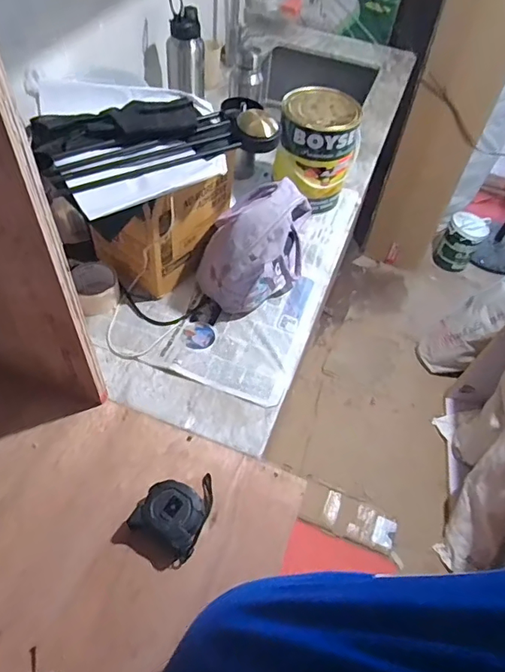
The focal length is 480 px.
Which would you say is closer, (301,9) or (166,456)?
(166,456)

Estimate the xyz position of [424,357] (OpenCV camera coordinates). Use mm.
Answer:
(697, 86, 1949)

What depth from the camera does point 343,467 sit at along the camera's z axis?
1682 mm

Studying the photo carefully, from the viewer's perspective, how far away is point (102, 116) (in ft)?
2.502

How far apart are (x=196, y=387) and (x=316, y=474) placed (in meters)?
1.035

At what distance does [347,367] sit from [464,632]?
5.560 feet

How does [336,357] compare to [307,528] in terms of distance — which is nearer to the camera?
[307,528]

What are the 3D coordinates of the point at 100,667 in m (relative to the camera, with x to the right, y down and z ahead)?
(-0.177, 0.385, 0.540)

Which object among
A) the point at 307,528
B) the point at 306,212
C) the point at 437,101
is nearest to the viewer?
the point at 306,212

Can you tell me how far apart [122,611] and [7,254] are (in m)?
0.447

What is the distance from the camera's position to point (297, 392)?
1.844 meters

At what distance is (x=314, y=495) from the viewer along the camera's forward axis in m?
1.600

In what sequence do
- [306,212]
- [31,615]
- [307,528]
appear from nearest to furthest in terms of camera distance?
[31,615] < [306,212] < [307,528]

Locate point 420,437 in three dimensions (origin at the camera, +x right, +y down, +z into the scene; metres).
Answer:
(0.627, 0.381, 1.795)

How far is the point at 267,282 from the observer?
2.856 ft

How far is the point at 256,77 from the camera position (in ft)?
3.237

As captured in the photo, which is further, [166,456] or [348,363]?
[348,363]

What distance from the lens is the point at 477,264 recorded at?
90.65 inches

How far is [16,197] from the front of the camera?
440 mm

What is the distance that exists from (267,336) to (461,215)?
1711 mm

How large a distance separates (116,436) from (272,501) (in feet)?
0.840

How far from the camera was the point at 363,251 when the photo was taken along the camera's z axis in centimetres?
224.8

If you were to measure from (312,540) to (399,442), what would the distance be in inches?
19.87
